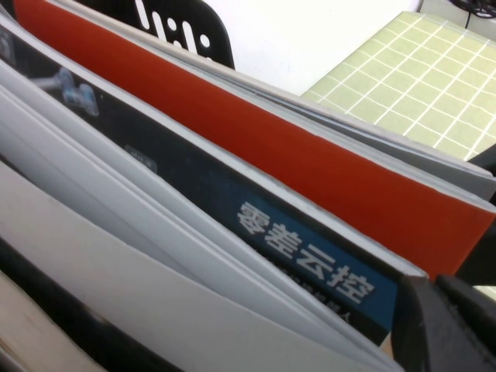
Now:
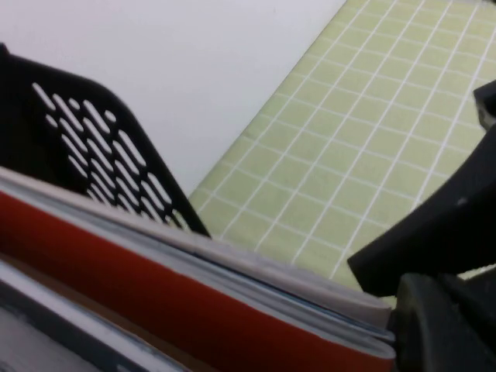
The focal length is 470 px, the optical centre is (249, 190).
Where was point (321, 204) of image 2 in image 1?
hidden
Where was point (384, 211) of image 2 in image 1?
hidden
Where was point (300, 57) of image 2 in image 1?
[334, 67]
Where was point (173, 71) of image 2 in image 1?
[232, 40]
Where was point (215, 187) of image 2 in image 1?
hidden
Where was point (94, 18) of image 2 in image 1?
out of view
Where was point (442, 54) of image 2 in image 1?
[465, 93]
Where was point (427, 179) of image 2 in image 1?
hidden
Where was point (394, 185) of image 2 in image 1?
hidden
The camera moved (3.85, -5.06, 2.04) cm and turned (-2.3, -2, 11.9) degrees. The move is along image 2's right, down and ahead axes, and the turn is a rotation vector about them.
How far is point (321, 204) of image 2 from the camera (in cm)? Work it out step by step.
Same point in image 1: hidden, so can't triangulate
Depth by eye ≈ 55.9 cm
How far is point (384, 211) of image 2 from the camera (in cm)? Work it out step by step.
Same point in image 1: hidden, so can't triangulate
Depth by eye ≈ 54.3 cm
